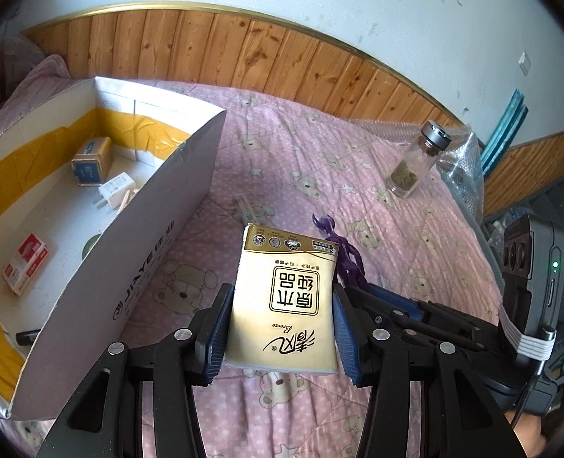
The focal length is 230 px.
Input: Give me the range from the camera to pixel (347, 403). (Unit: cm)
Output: 18.7 centimeters.
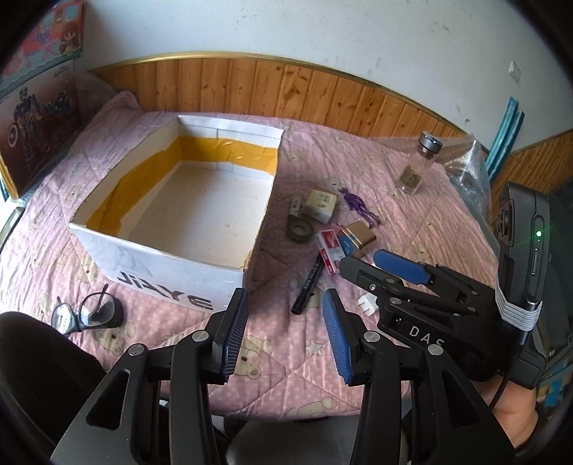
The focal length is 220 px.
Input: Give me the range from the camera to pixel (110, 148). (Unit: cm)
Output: 44.7 centimeters.
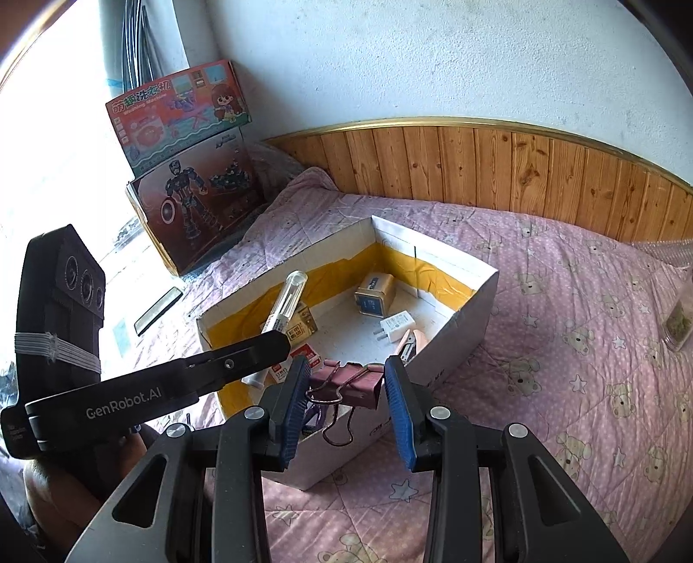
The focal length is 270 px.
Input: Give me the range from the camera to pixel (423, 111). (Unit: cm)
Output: 51.3 centimeters.
